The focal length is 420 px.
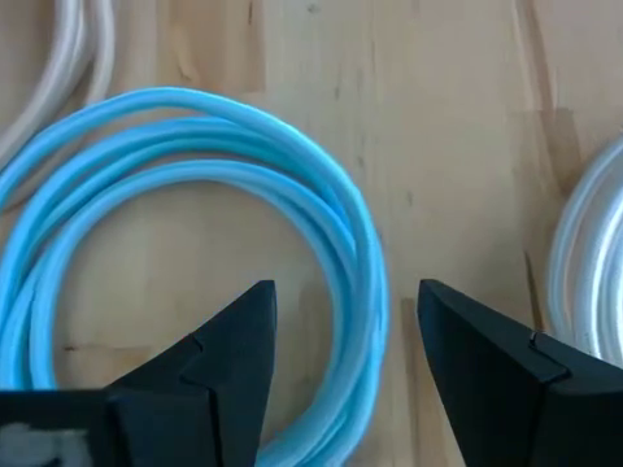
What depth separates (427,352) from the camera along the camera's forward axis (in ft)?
0.36

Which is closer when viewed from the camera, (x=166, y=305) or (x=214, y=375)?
(x=214, y=375)

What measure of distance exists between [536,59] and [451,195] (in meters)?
0.06

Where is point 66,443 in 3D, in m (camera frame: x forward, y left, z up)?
(0.035, 0.020, -0.018)

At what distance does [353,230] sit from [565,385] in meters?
0.08

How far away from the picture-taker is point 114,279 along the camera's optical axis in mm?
154

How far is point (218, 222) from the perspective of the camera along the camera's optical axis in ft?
0.50

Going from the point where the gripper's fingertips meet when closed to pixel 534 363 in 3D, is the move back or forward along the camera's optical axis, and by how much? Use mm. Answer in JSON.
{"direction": "back", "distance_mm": 42}

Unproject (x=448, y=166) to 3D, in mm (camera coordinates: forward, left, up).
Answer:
(150, -49, 24)

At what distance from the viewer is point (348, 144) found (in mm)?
154

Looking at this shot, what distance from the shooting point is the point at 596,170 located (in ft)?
0.47

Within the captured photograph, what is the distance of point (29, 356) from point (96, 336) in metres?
0.02

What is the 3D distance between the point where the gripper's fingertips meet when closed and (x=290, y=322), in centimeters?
4.4

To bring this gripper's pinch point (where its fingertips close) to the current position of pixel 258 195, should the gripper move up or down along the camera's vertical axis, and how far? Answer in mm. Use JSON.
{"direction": "up", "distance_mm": 32}

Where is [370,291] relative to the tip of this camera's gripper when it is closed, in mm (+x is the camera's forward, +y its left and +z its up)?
(23, -6, 0)

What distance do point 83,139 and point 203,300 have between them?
0.08 m

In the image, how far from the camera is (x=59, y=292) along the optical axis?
0.15m

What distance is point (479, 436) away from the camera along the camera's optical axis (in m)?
0.08

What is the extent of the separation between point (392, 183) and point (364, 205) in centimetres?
2.0

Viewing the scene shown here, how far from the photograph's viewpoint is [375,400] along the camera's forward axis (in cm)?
13.9

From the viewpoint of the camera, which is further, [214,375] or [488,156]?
[488,156]

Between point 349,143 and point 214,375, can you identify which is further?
point 349,143

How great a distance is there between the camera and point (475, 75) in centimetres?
15.4

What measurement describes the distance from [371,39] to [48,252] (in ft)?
0.46

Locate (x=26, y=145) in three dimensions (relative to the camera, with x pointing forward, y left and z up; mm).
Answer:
(159, 107, 33)
